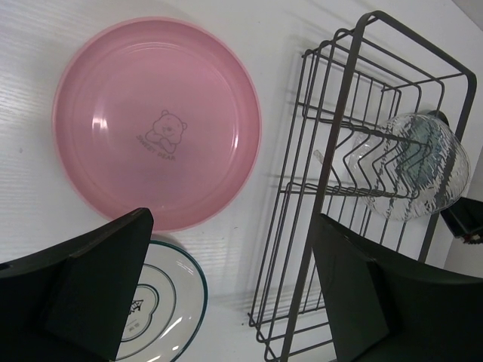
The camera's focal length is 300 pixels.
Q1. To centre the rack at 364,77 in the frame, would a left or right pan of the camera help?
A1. Right

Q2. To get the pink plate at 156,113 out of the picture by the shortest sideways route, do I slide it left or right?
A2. Left

